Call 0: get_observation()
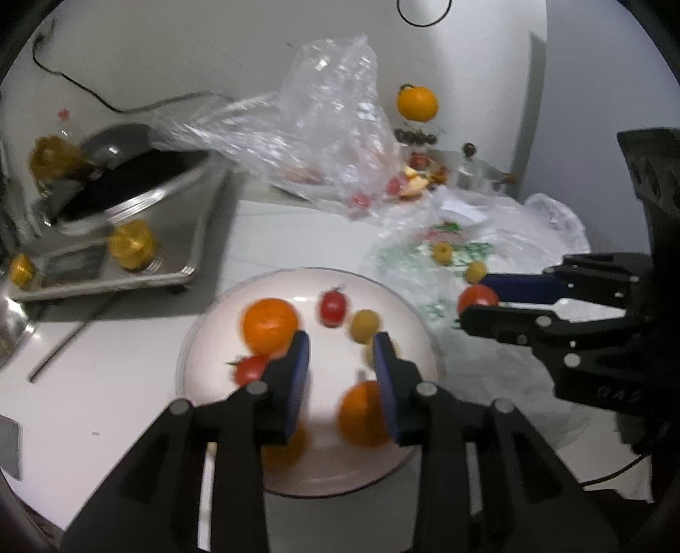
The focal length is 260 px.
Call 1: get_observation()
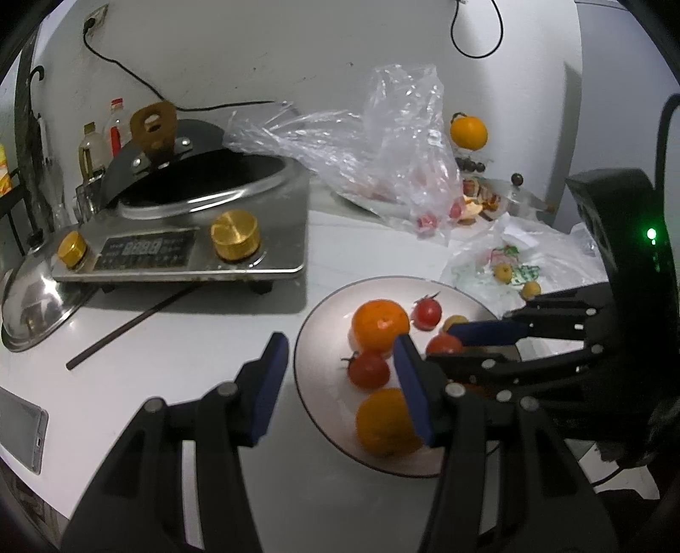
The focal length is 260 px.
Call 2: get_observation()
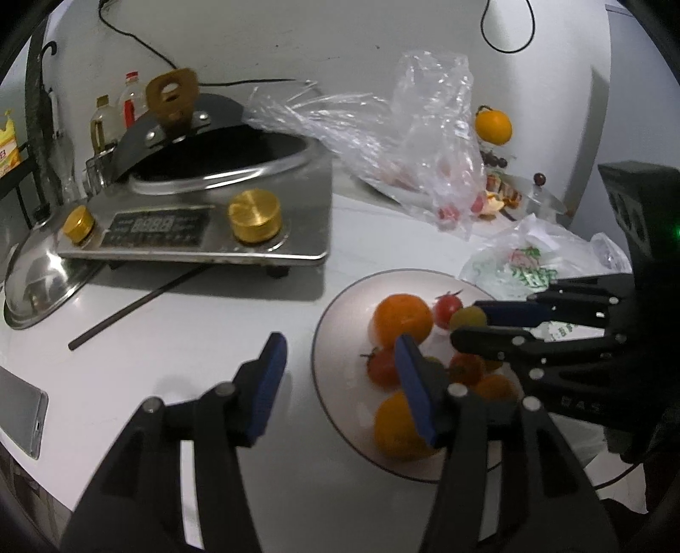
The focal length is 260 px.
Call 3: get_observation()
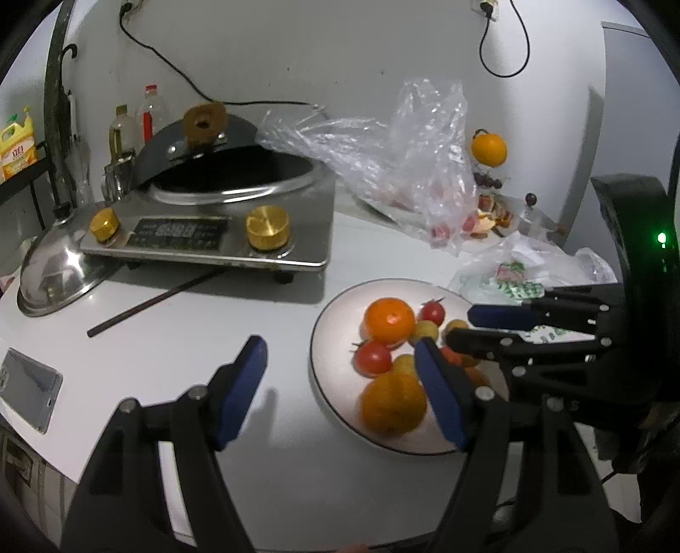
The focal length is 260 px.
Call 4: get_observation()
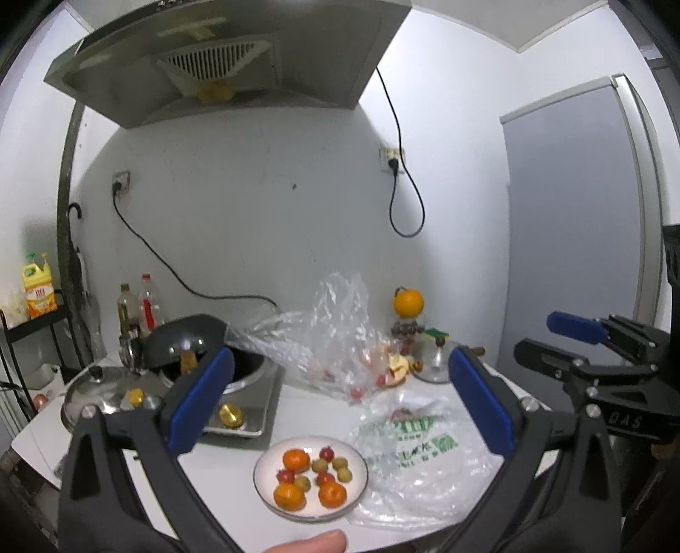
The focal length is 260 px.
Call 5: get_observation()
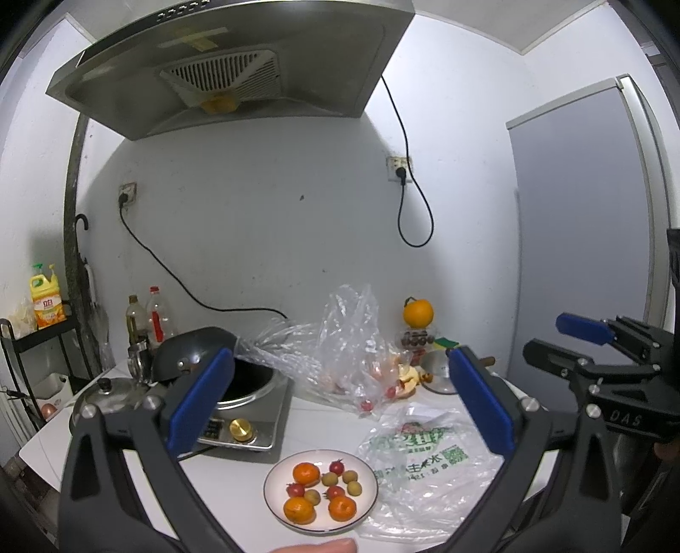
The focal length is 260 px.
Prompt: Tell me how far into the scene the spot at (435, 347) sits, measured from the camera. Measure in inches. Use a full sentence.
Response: In this image, the depth of the spot at (435, 347) is roughly 33.5 inches.

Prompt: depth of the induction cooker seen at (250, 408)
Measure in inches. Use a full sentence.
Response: The estimated depth of the induction cooker seen at (250, 408) from the camera is 17.5 inches.

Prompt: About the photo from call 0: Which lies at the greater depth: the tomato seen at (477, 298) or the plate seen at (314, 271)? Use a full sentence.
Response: Of the tomato seen at (477, 298) and the plate seen at (314, 271), the one with the larger depth is the plate.

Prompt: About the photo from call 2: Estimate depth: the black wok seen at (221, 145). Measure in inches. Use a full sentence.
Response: The black wok seen at (221, 145) lies at roughly 10.8 inches from the camera.

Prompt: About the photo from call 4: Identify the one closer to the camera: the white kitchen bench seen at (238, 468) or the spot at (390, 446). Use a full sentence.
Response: Looking at the white kitchen bench seen at (238, 468) and the spot at (390, 446), the camera sits closer to the white kitchen bench seen at (238, 468).

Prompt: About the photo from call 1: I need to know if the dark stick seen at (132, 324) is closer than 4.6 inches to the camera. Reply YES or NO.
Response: NO.

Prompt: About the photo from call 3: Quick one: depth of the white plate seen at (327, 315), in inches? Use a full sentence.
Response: Along the camera's viewing axis, the white plate seen at (327, 315) is 8.6 inches out.

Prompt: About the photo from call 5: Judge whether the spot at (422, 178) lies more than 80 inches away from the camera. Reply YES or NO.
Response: NO.

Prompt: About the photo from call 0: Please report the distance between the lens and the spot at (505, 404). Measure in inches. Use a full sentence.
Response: Seen from the camera, the spot at (505, 404) lies at a depth of 2.4 inches.

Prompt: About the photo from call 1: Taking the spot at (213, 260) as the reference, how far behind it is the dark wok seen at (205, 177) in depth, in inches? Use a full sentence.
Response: Seen from the camera, the dark wok seen at (205, 177) lies further off than the spot at (213, 260) by about 3.3 inches.

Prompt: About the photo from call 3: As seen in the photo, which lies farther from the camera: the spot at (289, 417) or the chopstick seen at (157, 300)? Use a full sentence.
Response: Seen from the camera, of the spot at (289, 417) and the chopstick seen at (157, 300) the further one is the chopstick seen at (157, 300).

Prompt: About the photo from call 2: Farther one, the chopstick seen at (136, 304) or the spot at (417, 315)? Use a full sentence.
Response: Of the chopstick seen at (136, 304) and the spot at (417, 315), the one with the larger depth is the chopstick seen at (136, 304).

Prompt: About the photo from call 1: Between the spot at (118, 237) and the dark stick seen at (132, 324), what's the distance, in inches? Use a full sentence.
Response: In the real scene, the spot at (118, 237) and the dark stick seen at (132, 324) are separated by 3.7 inches, point to point.

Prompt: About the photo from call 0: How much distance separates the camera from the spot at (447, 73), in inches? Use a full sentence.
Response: The photo places the spot at (447, 73) at a depth of 20.6 inches.

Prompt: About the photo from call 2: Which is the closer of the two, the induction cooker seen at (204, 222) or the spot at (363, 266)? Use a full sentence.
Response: Comparing how far the induction cooker seen at (204, 222) and the spot at (363, 266) are from the camera, the nearer is the induction cooker seen at (204, 222).

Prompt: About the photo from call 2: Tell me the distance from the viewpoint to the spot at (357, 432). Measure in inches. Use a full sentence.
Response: The spot at (357, 432) has a depth from the camera of 4.9 inches.

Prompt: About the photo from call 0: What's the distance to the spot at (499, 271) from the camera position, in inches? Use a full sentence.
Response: The scene depth at the spot at (499, 271) is 11.4 inches.

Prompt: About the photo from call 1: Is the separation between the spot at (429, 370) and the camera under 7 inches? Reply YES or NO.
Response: YES.

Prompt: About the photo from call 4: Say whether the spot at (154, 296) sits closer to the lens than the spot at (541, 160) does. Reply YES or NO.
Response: NO.

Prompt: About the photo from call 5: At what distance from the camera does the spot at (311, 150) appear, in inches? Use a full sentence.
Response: The spot at (311, 150) has a depth from the camera of 30.8 inches.

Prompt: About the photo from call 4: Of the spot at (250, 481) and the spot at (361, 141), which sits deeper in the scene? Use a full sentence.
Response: Checking the spot at (250, 481) against the spot at (361, 141), the farther from the camera turns out to be the spot at (361, 141).

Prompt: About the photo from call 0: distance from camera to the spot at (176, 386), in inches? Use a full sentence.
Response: The range from the camera to the spot at (176, 386) is 6.4 inches.

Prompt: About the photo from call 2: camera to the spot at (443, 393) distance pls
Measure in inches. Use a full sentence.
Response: Seen from the camera, the spot at (443, 393) lies at a depth of 3.1 inches.

